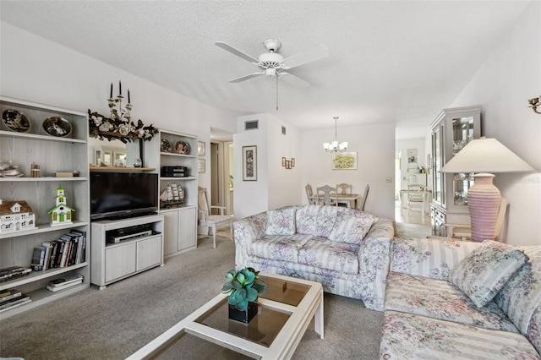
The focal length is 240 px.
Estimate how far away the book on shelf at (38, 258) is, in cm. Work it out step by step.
Endpoints: (41, 245), (37, 271)
True span: about 26.2 cm
Span in the image = sqrt((41 - 37)^2 + (271 - 245)^2) = 26 px
Distance from the camera = focal length * true span / span in the image = 240 * 26.2 / 26 = 241.8 cm
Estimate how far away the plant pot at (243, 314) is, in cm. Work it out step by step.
Endpoints: (228, 311), (258, 311)
True span: about 18.5 cm
Span in the image = 258 - 228 = 30 px
Distance from the camera = focal length * true span / span in the image = 240 * 18.5 / 30 = 148.0 cm
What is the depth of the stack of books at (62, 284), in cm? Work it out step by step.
Endpoints: (46, 288), (83, 277)
True span: about 40.1 cm
Span in the image = sqrt((83 - 46)^2 + (288 - 277)^2) = 39 px
Distance from the camera = focal length * true span / span in the image = 240 * 40.1 / 39 = 246.8 cm
